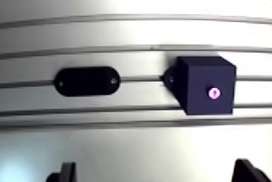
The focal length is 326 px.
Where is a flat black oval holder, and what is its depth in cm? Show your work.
Pixel: (88, 79)
Endpoints: (52, 82), (120, 80)
Apparent size = sqrt((120 - 52)^2 + (82 - 80)^2) = 68 px
Real size ≈ 10.6 cm
Distance = focal length * real size / apparent size = 326 * 10.6 / 68 = 50.8 cm
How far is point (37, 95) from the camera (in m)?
0.53
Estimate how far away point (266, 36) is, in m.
0.47
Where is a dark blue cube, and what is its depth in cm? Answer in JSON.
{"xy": [207, 84], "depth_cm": 44.2}
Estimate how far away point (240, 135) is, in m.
0.54
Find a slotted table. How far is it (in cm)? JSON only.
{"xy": [38, 44], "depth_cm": 49.3}
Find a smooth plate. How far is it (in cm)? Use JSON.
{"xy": [123, 151], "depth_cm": 56.1}
